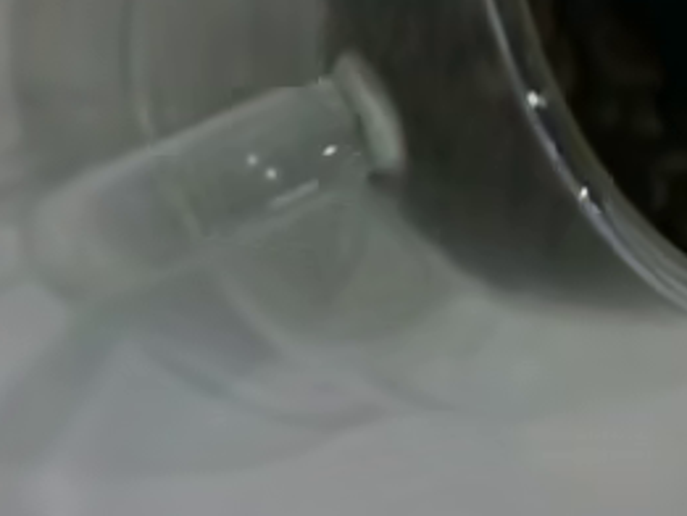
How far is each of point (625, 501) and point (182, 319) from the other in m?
0.095

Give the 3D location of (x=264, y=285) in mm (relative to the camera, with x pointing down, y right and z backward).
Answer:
(4, -12, -242)

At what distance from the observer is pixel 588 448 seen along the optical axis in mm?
279

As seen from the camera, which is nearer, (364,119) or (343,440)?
(364,119)

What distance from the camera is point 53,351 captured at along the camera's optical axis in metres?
0.218

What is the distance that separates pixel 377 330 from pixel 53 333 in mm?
57

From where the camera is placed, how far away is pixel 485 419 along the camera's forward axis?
266 millimetres

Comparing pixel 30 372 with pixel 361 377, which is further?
pixel 361 377

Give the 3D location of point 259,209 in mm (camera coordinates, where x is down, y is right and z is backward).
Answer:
(-5, -9, -179)

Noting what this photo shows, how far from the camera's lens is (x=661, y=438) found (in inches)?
11.50

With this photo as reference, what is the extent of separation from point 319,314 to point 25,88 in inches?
2.26

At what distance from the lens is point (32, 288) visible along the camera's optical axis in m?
0.217

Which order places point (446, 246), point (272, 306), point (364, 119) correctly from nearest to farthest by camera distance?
point (364, 119)
point (446, 246)
point (272, 306)

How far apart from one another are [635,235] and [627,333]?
0.389ft

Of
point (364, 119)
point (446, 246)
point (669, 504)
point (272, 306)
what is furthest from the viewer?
point (669, 504)

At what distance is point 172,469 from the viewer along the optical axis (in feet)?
0.743

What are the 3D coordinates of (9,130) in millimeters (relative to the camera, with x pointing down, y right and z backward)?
(-17, -46, -219)

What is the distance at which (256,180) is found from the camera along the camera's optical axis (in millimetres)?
177

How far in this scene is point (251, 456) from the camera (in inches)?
9.25

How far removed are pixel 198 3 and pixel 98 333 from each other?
0.175ft

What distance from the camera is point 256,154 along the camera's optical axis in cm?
17.5

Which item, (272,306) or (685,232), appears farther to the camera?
(272,306)

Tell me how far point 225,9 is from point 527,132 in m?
0.085
